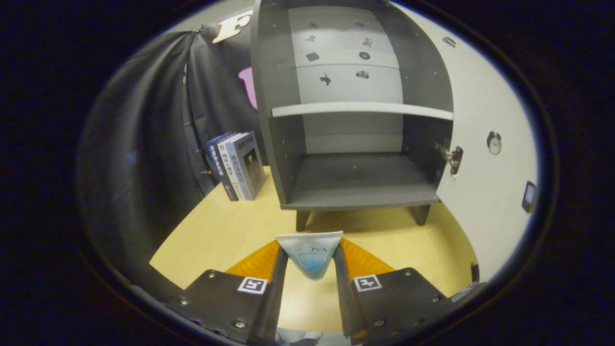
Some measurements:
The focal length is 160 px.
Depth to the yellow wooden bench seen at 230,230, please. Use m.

0.408m

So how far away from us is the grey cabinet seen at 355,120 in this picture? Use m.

0.445m

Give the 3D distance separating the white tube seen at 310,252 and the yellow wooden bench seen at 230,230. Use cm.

39.6cm

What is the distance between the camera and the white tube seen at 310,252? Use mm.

115mm

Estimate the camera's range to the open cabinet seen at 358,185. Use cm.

33.9cm

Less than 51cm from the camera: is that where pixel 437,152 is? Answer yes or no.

yes

